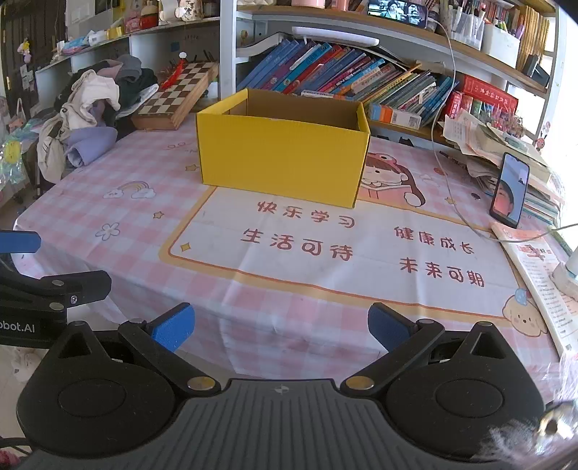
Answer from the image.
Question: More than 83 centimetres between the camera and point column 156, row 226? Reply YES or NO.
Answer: NO

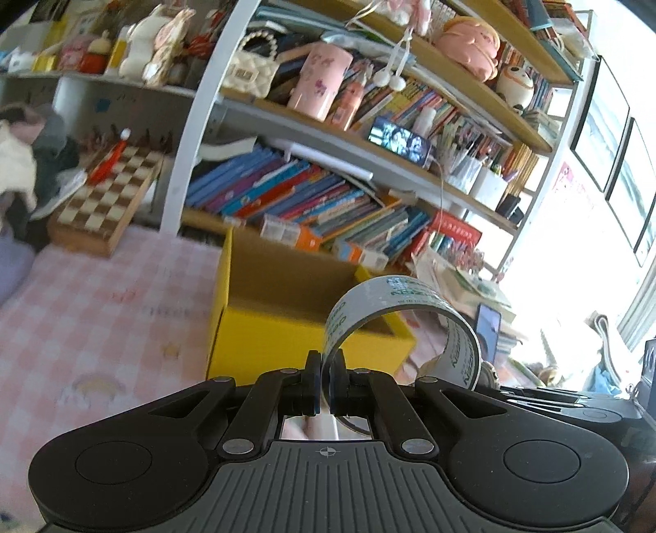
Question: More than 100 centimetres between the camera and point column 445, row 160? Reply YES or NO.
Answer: NO

